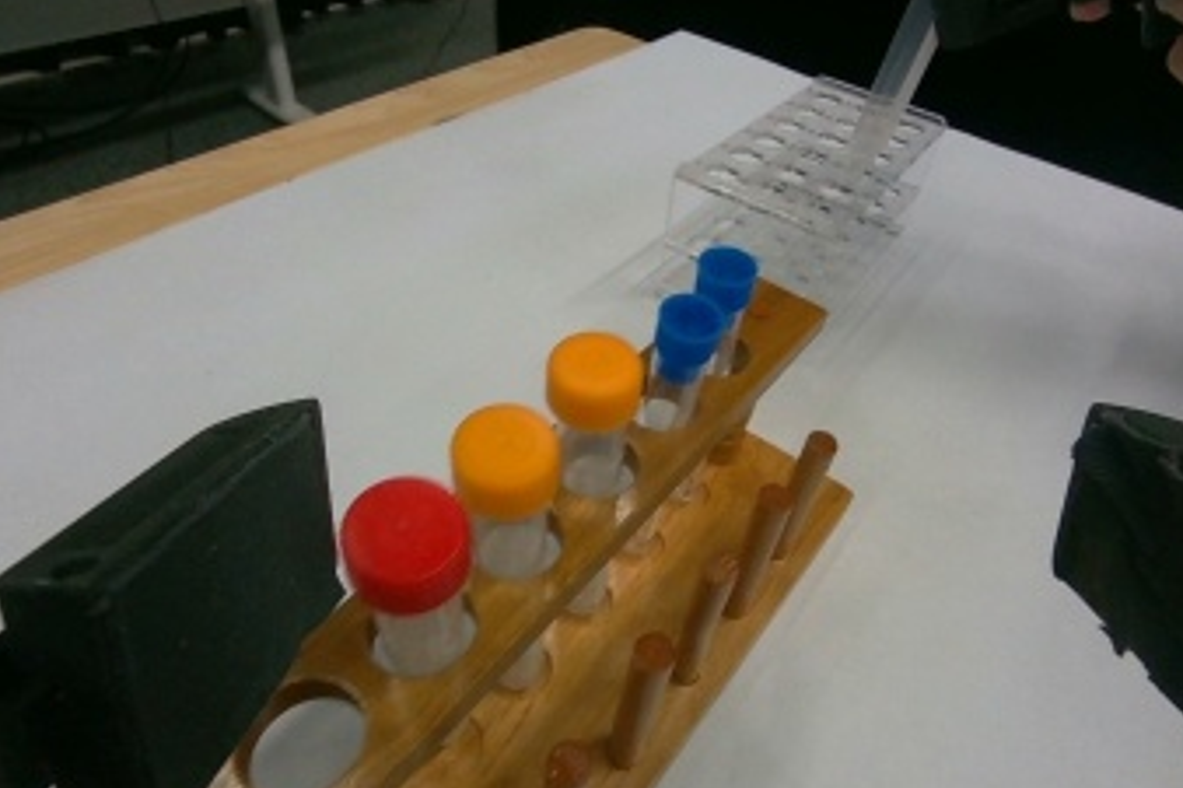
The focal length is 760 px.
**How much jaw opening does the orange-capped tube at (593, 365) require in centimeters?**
1.6

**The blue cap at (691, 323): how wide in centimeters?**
1.5

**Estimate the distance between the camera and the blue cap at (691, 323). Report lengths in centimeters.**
18.5

